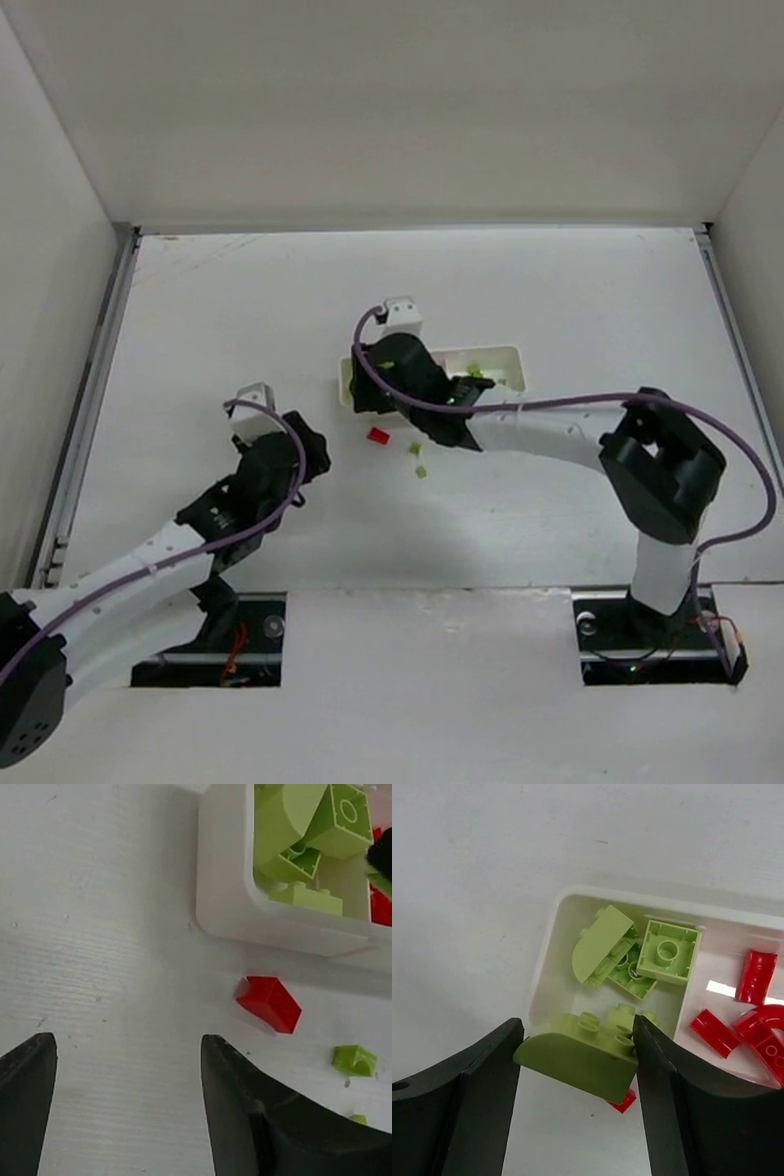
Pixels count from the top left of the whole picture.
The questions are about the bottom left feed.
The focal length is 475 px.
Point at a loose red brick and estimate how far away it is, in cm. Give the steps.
Pixel: (270, 1001)
Edges: (241, 979), (299, 1020)
Apparent size = sqrt((299 - 241)**2 + (1020 - 979)**2) = 71 px
Real size ~ 3.8 cm
Depth = focal length * real size / apparent size = 475 * 3.8 / 71 = 25.4 cm
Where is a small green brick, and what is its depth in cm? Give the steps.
Pixel: (352, 1058)
Edges: (333, 1058), (375, 1063)
Apparent size = sqrt((375 - 333)**2 + (1063 - 1058)**2) = 42 px
Real size ~ 2.2 cm
Depth = focal length * real size / apparent size = 475 * 2.2 / 42 = 24.9 cm
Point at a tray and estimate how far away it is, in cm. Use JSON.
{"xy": [221, 852], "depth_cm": 21.5}
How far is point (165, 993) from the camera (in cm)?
23.7
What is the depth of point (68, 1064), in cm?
21.2
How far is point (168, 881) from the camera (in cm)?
24.7
